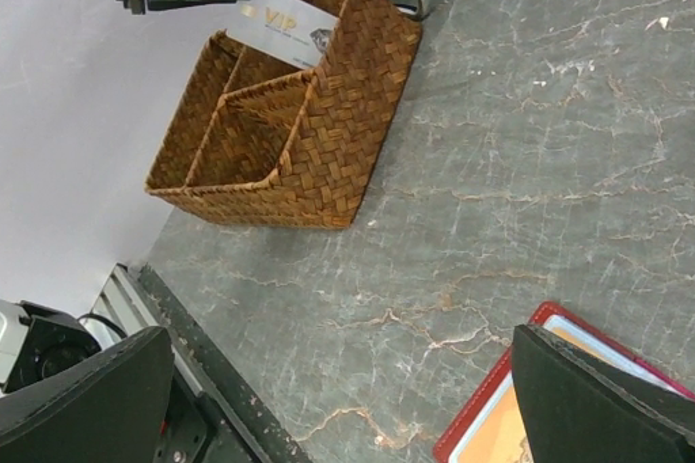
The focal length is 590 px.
Query: Quick check: is the end effector to the right of the basket @ (x=254, y=98)? Return a boolean.
Result: True
Query: The basket @ (x=254, y=98) won't move. To reach it, does the silver-white VIP credit card go up or down in the image?
Result: down
Query: So in this frame, is the gripper off to the left or the right of the silver-white VIP credit card?
Result: right
